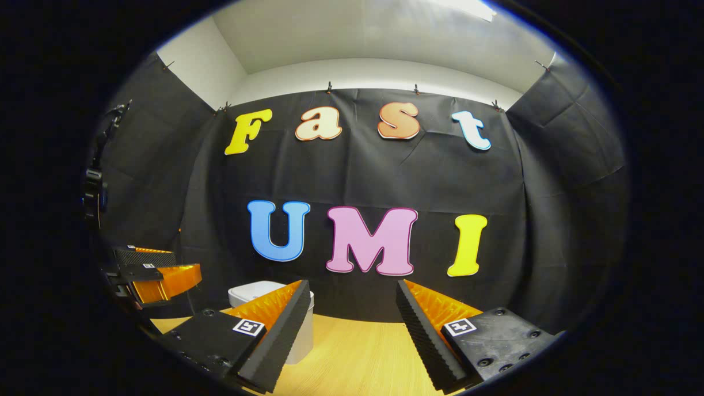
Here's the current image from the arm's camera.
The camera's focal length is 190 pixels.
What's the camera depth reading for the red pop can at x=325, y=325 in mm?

I can't answer that: there isn't a red pop can in the photo.

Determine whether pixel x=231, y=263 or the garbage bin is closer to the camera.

The garbage bin.

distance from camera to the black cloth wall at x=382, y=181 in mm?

704 millimetres.

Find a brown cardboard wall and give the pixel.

I can't answer that: there isn't a brown cardboard wall in the photo.

